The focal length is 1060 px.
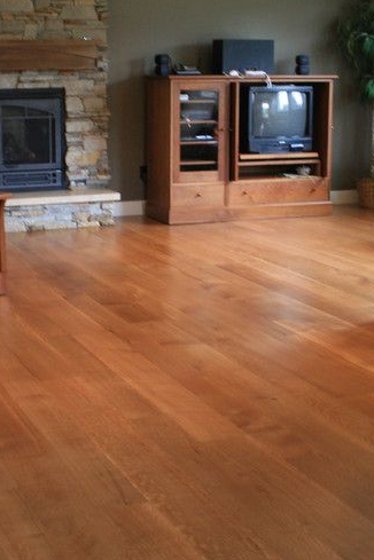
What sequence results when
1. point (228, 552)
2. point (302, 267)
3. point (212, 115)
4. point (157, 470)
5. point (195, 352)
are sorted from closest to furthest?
1. point (228, 552)
2. point (157, 470)
3. point (195, 352)
4. point (302, 267)
5. point (212, 115)

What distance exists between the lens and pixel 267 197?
9.59 metres

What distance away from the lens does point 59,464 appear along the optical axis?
372cm

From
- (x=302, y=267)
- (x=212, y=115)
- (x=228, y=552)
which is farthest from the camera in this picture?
(x=212, y=115)

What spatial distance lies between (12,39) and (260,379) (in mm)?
5080

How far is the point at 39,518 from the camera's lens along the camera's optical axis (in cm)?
328

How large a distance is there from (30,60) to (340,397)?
5.32 m

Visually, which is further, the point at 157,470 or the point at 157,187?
the point at 157,187

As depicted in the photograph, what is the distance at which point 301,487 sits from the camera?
3525 millimetres

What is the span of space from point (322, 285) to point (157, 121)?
314 cm

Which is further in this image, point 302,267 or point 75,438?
point 302,267

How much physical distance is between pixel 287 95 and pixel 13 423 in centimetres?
604

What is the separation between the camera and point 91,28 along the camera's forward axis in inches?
357

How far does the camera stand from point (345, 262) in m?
7.43

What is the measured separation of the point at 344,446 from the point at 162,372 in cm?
115

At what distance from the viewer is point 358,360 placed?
5020mm

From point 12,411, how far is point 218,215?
5277 millimetres

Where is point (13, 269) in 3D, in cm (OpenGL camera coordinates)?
(-118, 7, -717)

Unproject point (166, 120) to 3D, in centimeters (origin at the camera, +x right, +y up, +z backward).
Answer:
(-17, 137, -904)

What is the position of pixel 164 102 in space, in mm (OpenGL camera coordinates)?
(-192, 1530, -9057)

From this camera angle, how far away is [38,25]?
8.90m

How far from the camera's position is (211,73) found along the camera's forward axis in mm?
9553

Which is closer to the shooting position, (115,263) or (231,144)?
(115,263)
